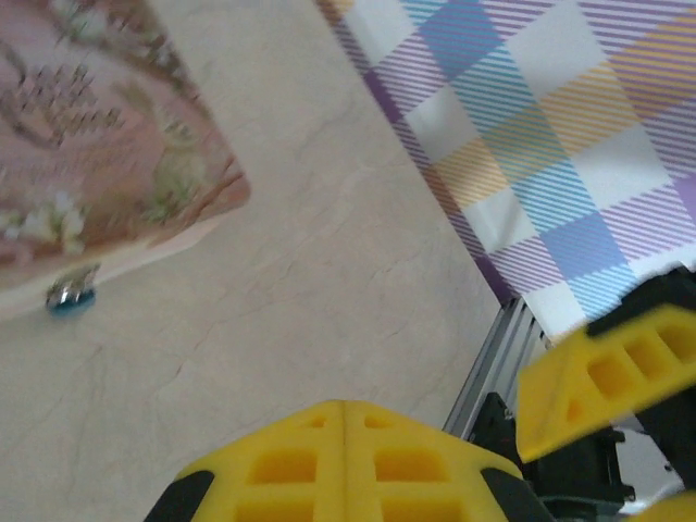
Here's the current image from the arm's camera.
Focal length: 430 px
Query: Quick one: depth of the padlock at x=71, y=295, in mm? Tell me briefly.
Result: Relative to the camera, the padlock at x=71, y=295 sits at a depth of 229 mm.
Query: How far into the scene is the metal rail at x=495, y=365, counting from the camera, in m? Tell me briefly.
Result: From the viewpoint of this photo, the metal rail at x=495, y=365 is 0.586 m away.
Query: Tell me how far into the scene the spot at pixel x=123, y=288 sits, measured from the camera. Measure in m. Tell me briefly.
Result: The distance between the lens and the spot at pixel x=123, y=288 is 0.298 m.
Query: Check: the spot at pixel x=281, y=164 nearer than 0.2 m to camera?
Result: No.
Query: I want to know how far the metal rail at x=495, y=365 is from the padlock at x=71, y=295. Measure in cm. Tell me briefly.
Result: The distance from the metal rail at x=495, y=365 to the padlock at x=71, y=295 is 52.1 cm.
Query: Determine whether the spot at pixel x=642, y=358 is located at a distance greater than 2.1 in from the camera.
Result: Yes.
